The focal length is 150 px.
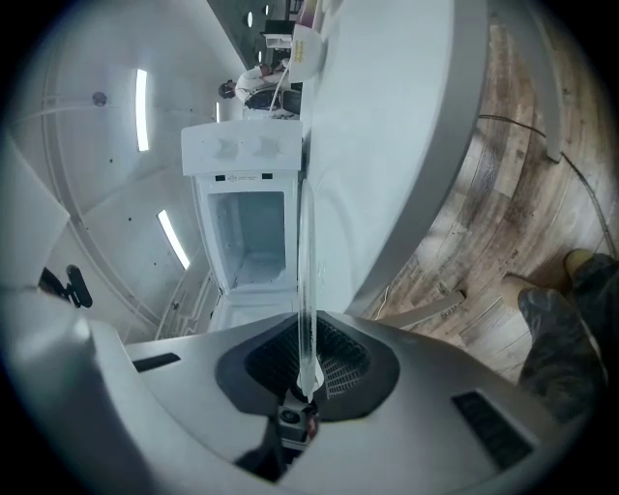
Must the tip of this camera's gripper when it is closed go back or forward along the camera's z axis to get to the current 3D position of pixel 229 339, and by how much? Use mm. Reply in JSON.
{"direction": "back", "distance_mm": 46}

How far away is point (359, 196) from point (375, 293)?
0.072m

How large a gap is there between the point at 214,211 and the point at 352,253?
1.127ft

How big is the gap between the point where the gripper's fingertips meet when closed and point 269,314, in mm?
310

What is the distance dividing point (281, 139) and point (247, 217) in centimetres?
39.2

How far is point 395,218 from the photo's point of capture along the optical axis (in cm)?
6.1

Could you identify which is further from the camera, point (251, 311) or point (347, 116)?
point (251, 311)

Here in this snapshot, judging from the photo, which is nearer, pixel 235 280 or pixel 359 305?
pixel 359 305

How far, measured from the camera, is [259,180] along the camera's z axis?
289 mm

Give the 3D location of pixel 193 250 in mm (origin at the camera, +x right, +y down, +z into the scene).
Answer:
(-3427, 227, 3560)

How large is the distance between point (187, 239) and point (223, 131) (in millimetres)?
4521

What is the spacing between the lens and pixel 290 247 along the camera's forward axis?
0.374 metres

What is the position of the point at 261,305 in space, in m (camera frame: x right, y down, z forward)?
(-0.142, 0.172, 0.377)

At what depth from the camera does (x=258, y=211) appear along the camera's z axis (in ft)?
1.823

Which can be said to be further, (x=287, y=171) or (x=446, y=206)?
(x=446, y=206)

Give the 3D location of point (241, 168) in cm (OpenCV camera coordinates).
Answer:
(-13.4, -14.0, 24.4)

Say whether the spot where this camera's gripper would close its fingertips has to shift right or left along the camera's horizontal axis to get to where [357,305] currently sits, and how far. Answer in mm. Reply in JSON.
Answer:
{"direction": "right", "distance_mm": 44}

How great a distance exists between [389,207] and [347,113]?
3.86 inches

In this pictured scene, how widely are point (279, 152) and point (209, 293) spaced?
4157mm

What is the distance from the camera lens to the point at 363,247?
90 millimetres

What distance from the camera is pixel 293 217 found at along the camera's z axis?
0.338m

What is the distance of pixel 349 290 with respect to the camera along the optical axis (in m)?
0.121

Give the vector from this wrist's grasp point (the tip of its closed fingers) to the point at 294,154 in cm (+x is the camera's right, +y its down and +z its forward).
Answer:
(-2.7, -22.0, 14.3)

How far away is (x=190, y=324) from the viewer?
7.572 ft

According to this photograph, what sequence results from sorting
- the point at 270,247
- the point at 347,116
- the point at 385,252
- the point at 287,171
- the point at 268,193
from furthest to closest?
the point at 270,247 > the point at 268,193 > the point at 287,171 > the point at 347,116 > the point at 385,252

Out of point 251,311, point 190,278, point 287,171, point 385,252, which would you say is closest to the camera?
point 385,252

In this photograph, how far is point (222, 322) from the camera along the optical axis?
31.2 centimetres
